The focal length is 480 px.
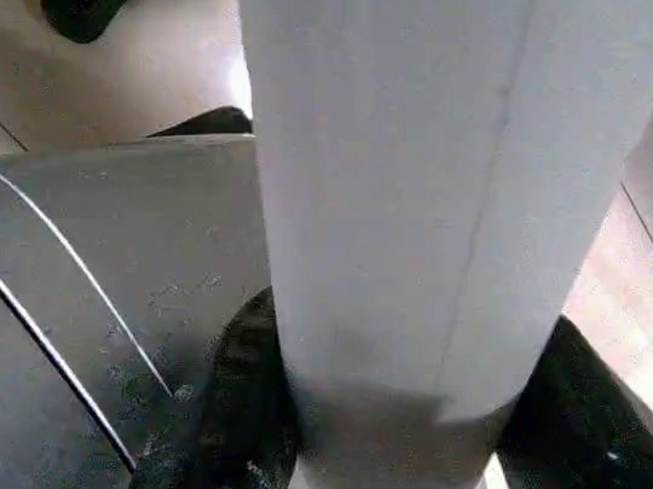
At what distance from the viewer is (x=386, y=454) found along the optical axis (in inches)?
2.97

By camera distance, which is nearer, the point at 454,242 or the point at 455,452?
the point at 454,242

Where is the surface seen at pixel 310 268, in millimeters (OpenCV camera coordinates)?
(-2, 3, 62)

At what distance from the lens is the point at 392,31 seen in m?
0.043

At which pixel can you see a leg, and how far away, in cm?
(444, 185), 4.9 cm

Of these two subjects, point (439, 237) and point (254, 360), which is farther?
point (254, 360)

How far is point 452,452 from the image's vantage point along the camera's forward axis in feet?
0.251

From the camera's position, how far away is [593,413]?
0.205 ft

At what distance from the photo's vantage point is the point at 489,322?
6.0 cm

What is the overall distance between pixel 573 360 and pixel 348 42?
57 mm

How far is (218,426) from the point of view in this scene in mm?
63

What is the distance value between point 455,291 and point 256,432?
0.032m

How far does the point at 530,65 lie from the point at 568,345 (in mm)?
49

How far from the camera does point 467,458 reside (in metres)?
0.079

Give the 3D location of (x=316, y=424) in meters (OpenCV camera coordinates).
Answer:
(-0.002, 0.029, 0.078)

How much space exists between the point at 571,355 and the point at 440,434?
24 mm

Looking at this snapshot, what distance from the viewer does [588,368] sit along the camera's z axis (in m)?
0.069
